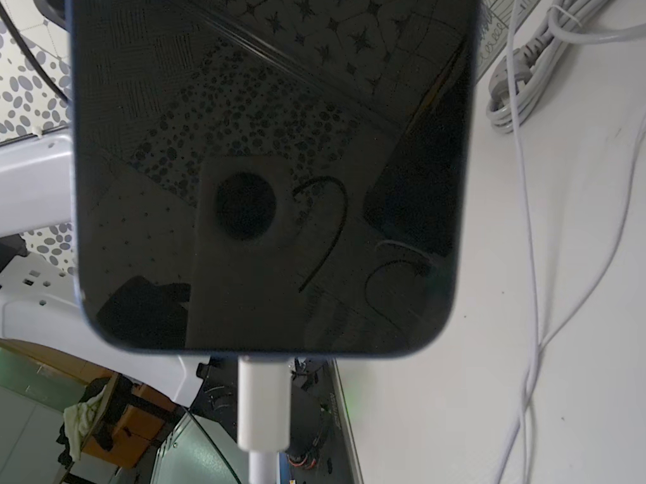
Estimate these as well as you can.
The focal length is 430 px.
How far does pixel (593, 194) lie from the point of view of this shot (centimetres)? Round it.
34 centimetres
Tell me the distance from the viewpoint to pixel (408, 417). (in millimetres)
365 millimetres
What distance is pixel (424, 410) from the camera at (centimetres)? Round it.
36 centimetres
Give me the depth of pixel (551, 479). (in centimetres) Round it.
26 centimetres
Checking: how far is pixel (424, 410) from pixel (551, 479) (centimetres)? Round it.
11 centimetres
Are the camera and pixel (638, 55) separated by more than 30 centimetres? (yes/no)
yes
